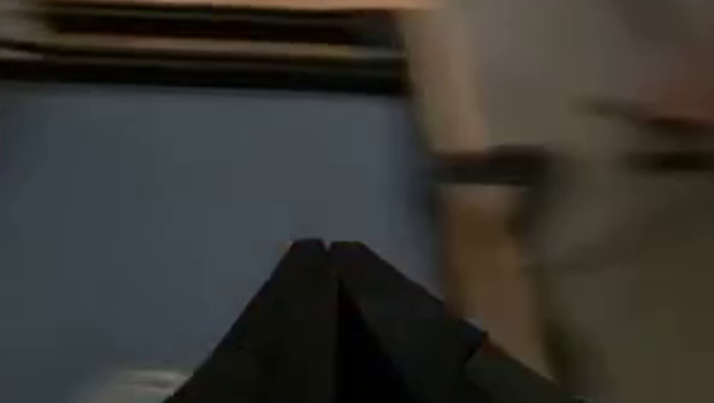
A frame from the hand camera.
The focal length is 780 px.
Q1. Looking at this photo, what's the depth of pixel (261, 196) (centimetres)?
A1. 51.6

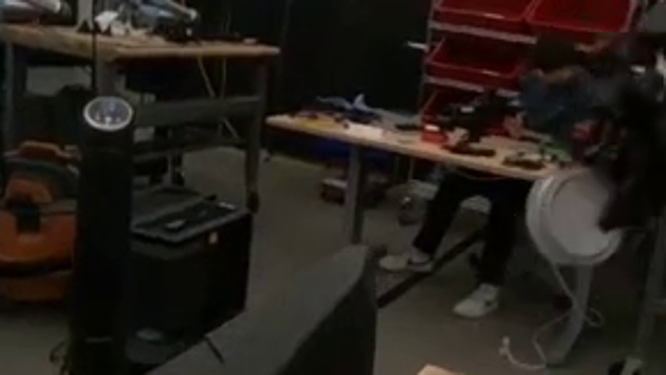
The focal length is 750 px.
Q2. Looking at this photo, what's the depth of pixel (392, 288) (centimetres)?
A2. 357.0

